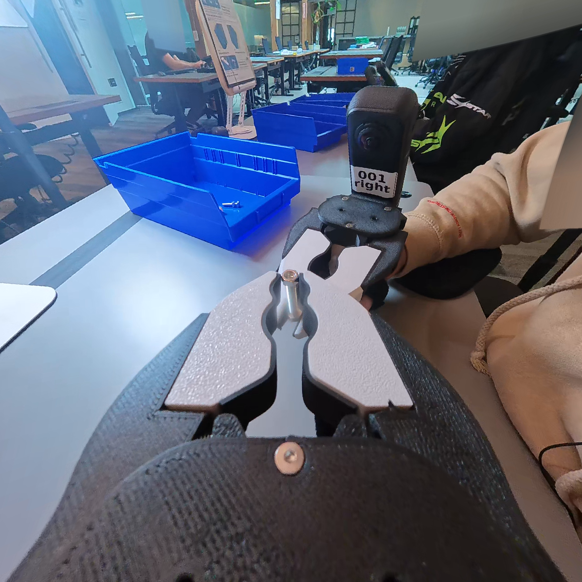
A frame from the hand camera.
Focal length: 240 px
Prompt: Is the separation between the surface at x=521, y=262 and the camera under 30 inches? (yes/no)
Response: no

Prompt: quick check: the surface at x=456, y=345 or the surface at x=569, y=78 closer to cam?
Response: surface at x=456, y=345

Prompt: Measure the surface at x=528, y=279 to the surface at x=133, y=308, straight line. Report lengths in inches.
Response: 35.7

